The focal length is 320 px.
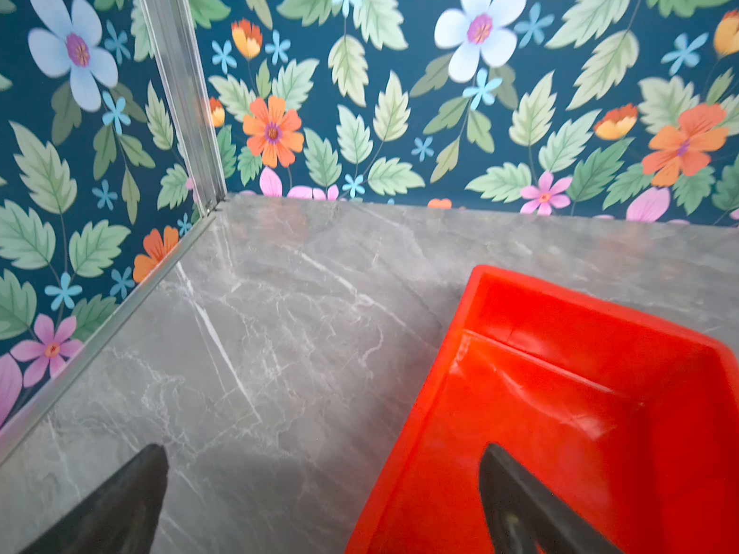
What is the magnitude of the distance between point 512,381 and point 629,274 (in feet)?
0.689

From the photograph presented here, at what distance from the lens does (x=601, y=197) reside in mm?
461

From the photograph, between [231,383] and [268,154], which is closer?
[231,383]

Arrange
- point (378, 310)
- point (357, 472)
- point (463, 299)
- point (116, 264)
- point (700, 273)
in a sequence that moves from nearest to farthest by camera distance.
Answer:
point (357, 472), point (463, 299), point (378, 310), point (116, 264), point (700, 273)

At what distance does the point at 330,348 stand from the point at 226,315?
0.338ft

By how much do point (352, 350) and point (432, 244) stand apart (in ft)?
0.578

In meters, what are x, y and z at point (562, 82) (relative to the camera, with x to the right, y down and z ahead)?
(0.217, -0.207, 0.395)

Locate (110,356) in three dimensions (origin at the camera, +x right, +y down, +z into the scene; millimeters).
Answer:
(-211, 61, 233)

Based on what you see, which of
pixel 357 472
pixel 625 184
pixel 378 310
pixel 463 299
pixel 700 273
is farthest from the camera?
pixel 625 184

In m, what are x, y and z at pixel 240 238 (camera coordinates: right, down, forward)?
(-0.159, -0.044, 0.372)

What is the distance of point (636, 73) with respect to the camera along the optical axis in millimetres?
387

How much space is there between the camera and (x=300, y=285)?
1.023ft

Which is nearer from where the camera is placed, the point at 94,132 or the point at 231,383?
the point at 231,383

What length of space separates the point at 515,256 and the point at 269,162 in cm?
36.0

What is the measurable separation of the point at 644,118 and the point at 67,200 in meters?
0.627

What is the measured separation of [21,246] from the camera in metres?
0.235

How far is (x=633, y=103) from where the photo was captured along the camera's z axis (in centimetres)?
40.2

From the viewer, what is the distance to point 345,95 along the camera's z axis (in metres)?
0.418

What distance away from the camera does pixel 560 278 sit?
0.347 meters

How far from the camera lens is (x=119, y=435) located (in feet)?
0.618

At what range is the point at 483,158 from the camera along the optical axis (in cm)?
44.8

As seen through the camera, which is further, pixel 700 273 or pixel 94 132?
pixel 700 273

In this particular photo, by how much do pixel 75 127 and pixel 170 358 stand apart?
240mm
